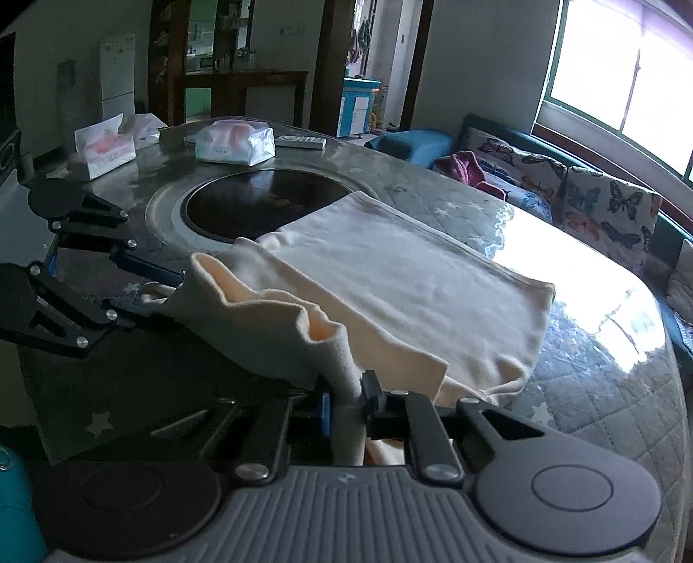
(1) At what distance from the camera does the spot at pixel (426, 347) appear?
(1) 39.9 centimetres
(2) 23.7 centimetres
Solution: (2) 23.7 centimetres
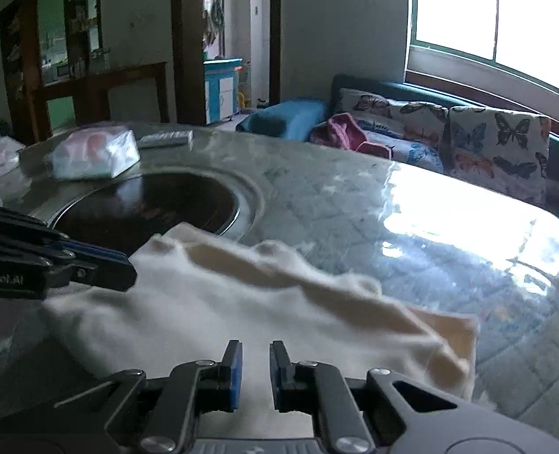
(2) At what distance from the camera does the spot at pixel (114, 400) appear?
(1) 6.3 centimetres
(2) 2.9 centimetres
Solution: (1) 6.3 centimetres
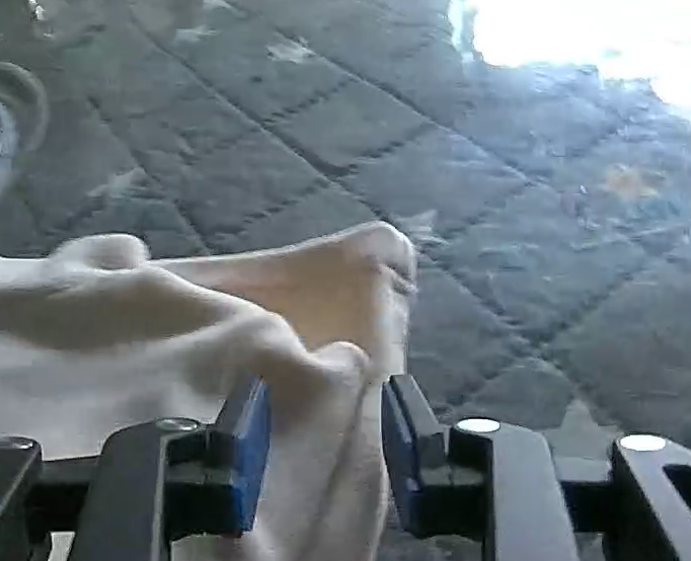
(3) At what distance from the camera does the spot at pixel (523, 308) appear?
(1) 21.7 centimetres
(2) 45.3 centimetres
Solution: (1) 21.7 centimetres
